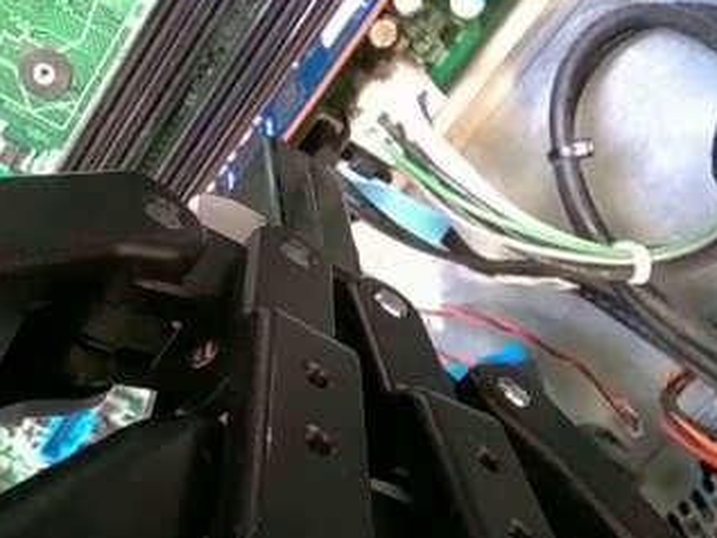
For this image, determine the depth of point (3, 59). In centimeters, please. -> 19.3 centimeters
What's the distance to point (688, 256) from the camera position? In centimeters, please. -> 18.0 centimeters
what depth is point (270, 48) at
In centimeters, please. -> 19.6 centimeters
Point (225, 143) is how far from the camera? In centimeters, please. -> 20.6 centimeters
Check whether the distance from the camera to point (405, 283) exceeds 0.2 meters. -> yes
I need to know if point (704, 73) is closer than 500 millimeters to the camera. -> yes
